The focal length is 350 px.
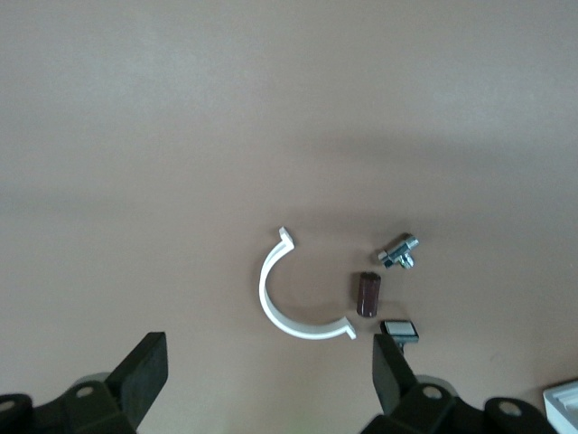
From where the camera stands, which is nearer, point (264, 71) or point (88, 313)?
point (264, 71)

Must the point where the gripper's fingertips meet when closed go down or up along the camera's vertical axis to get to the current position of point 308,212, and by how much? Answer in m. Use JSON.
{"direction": "up", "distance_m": 0.073}

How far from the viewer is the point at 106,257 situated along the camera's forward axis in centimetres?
50.0

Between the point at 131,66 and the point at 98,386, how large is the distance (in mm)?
420

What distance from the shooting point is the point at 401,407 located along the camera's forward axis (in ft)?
0.33

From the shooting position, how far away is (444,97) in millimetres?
443

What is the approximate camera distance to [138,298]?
52.2 centimetres

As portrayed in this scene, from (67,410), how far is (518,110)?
0.54 metres

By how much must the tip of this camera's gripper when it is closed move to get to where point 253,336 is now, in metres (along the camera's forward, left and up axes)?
(0.381, 0.050, -0.118)

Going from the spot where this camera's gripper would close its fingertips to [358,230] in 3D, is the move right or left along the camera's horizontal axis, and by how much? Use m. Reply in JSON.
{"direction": "right", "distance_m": 0.105}

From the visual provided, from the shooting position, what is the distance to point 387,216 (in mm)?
490

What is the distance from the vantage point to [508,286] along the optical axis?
20.77 inches

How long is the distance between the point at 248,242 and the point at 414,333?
0.912ft

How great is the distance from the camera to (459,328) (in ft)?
1.80

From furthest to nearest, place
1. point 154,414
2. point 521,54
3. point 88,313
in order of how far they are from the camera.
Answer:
1. point 154,414
2. point 88,313
3. point 521,54

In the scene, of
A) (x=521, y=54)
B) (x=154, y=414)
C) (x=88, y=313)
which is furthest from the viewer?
(x=154, y=414)

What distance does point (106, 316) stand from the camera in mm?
530

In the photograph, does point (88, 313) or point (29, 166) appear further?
point (88, 313)

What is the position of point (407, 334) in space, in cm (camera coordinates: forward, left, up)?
(51.5, -17.1, -16.7)

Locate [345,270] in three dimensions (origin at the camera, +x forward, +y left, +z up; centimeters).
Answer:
(51.4, -7.9, -7.3)

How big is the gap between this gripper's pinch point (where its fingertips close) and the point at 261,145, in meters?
0.34

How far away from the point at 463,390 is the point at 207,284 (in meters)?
0.46

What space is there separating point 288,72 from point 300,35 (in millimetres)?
44

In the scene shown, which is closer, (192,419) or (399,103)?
(399,103)

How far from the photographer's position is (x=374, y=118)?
450mm

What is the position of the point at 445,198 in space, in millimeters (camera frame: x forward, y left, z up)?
(484, -213, 31)

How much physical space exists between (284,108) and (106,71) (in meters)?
0.22
